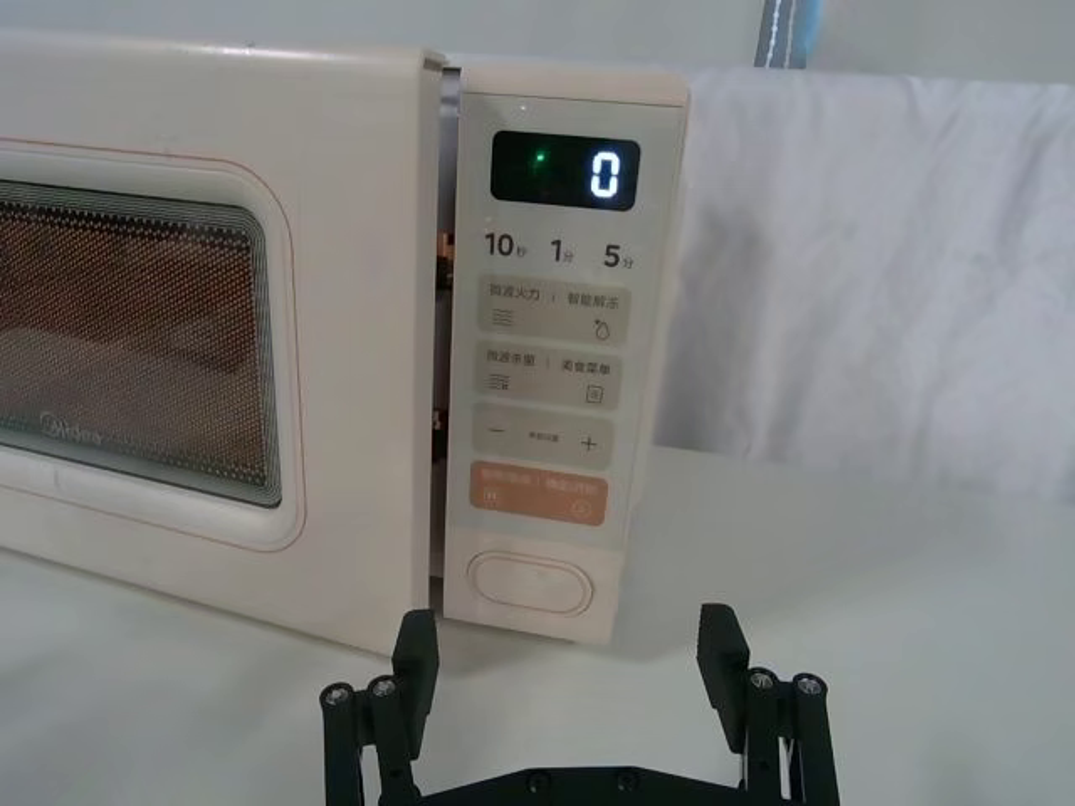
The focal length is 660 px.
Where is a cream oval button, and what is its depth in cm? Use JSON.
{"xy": [521, 580], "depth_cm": 29.6}
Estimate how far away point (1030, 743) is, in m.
0.290
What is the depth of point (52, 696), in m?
0.268
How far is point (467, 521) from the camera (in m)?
0.289
